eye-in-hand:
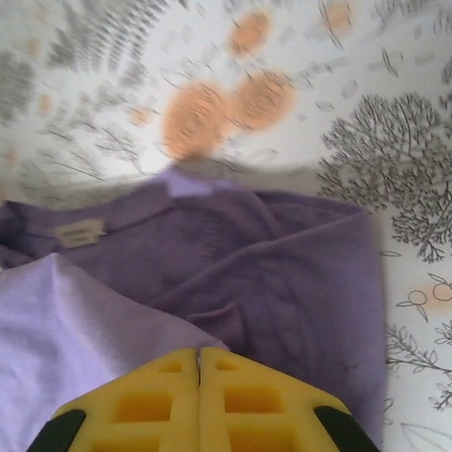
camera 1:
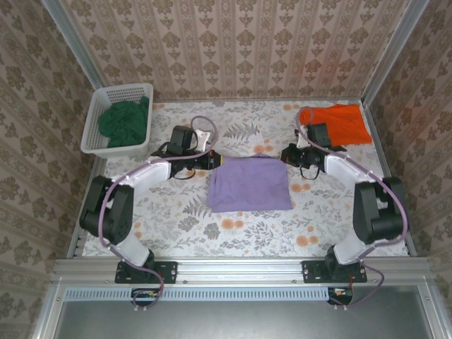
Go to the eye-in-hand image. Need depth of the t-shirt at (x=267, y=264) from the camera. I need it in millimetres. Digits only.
172

